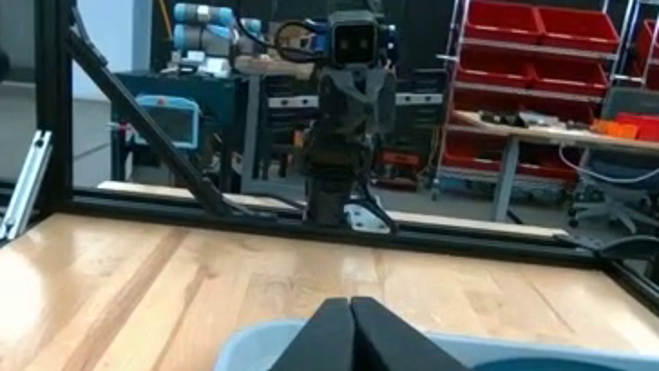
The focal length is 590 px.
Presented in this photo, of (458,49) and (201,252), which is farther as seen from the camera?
(458,49)

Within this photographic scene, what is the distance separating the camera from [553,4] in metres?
3.577

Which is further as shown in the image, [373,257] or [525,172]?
[525,172]

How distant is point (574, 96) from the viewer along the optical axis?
329.2cm

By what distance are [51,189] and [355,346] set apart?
29.41 inches

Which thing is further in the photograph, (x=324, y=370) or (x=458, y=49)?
(x=458, y=49)

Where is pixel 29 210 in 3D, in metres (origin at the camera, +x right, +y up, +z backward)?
(-0.356, -0.030, -0.672)

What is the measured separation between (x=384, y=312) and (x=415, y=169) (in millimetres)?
3334

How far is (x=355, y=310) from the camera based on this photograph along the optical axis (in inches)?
3.84

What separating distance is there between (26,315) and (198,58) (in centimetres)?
204.0

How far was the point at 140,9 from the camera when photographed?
425.5 centimetres

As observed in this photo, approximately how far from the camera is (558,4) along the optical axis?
3573 millimetres

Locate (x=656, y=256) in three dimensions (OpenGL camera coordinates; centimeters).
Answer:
(41.4, -9.1, -76.8)

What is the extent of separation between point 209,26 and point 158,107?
0.385 meters

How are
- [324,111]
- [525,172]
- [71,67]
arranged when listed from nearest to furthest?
1. [324,111]
2. [71,67]
3. [525,172]

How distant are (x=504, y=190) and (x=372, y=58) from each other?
2.474m

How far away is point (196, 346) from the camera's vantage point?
0.458 meters

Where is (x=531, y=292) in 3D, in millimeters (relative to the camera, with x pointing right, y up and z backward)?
(223, -119, -662)

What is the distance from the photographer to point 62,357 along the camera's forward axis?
0.419m

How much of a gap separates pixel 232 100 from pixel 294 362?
7.831ft

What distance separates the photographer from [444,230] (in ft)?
2.599

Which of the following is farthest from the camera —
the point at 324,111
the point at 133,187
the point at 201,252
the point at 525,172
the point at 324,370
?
the point at 525,172

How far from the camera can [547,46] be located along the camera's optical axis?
132.26 inches
